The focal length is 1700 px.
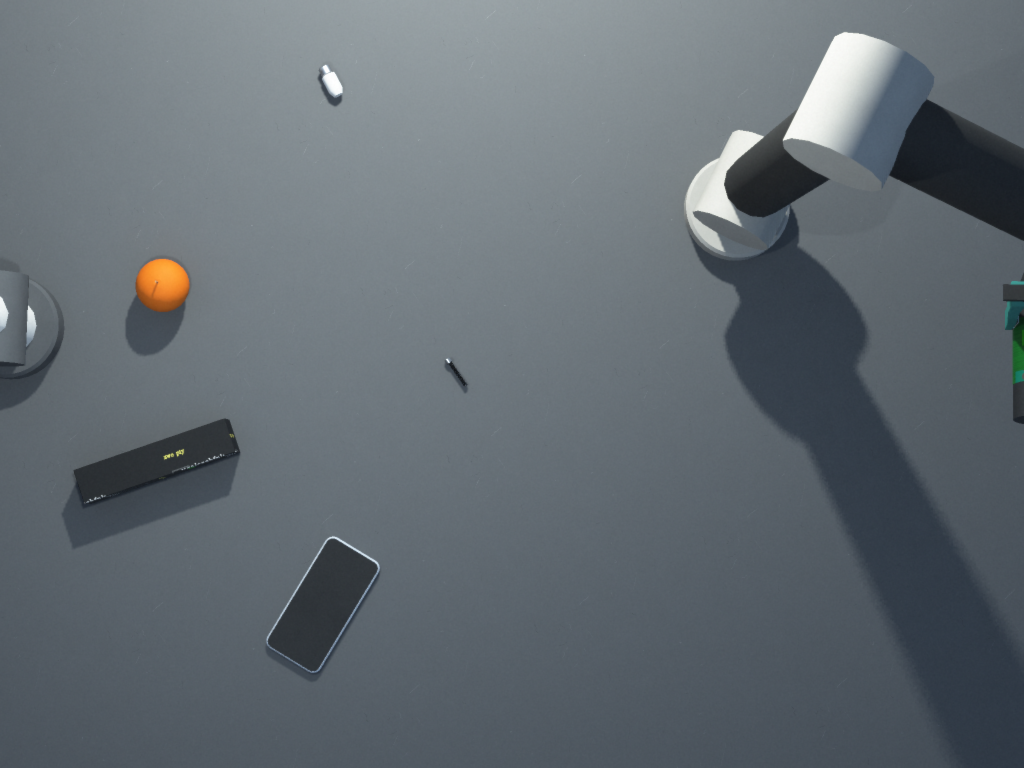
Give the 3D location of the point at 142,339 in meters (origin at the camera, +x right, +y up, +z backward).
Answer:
(-0.469, 0.056, -2.155)

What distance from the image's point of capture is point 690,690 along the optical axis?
2126 mm

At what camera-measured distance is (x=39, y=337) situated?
2120 mm

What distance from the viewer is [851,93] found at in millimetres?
1499

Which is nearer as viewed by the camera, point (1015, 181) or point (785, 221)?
point (1015, 181)

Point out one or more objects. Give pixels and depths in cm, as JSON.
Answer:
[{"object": "plug", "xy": [331, 81], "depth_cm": 215.8}, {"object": "box", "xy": [156, 461], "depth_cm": 210.5}]

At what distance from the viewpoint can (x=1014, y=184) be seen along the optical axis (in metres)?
1.56

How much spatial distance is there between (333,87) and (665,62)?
1.397ft

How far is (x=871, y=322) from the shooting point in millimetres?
2157

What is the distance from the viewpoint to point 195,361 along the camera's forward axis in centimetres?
215.3

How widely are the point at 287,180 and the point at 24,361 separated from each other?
401 mm

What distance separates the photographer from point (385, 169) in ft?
7.12

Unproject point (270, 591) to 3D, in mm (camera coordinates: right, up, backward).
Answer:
(-304, -261, -2134)

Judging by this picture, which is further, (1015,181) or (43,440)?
(43,440)

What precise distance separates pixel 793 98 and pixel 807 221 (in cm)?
16.0

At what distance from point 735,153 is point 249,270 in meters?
0.63

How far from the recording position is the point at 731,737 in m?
2.12
